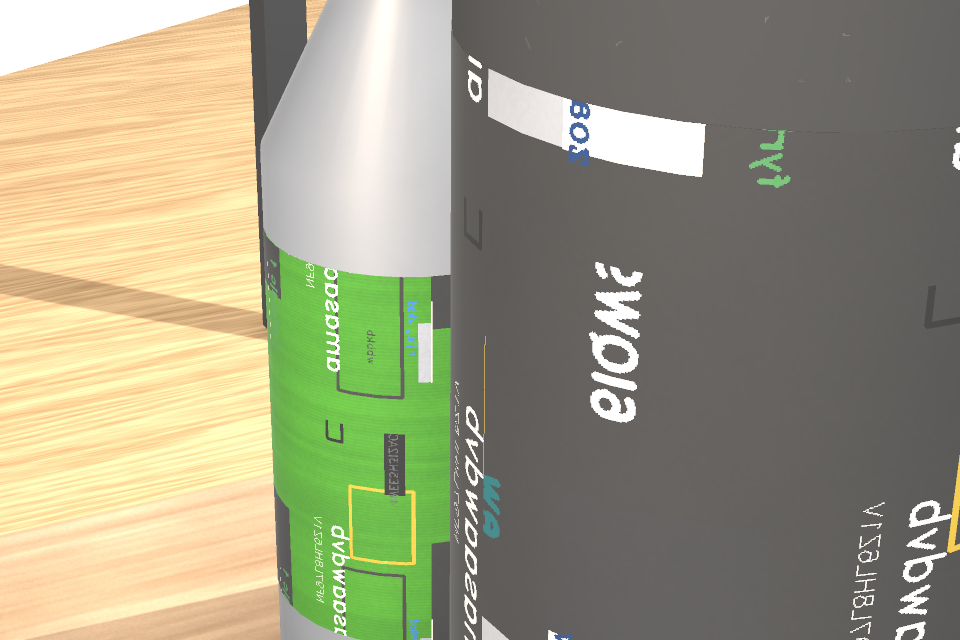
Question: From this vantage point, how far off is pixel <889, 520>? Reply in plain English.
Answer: The image puts pixel <889, 520> at a depth of 0.233 m.

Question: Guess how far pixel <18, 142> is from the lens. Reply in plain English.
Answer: Pixel <18, 142> sits 3.352 m from the camera.

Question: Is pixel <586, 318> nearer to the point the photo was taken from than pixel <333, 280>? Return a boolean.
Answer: true

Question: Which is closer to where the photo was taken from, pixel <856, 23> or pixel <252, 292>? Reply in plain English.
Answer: In the depth comparison of pixel <856, 23> and pixel <252, 292>, the closer one is pixel <856, 23>.

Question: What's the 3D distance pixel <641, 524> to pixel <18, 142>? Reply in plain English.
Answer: From pixel <641, 524> to pixel <18, 142> it is 3.248 m.

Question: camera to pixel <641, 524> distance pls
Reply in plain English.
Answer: The camera is separated from pixel <641, 524> by 0.237 m.

